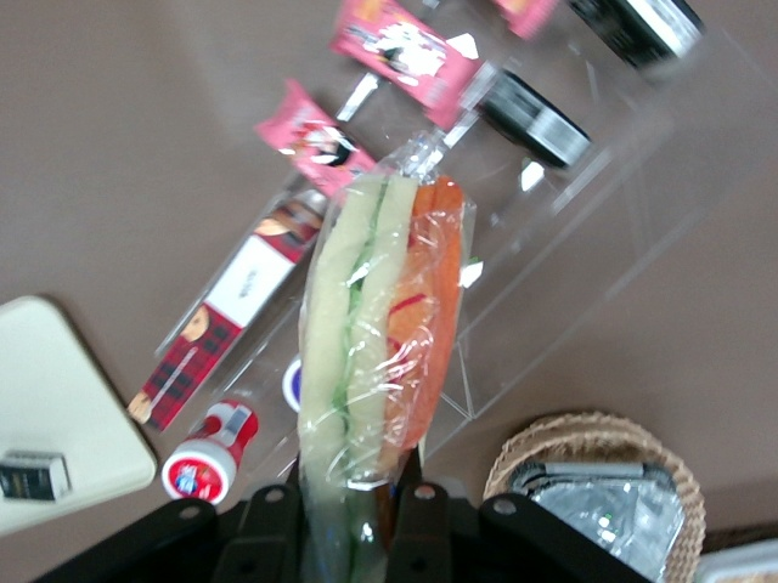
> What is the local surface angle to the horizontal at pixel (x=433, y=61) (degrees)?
3 deg
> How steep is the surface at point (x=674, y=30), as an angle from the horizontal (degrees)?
8 deg
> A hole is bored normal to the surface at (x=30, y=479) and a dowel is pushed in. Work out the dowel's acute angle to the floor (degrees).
86 deg
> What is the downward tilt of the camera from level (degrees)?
72 deg
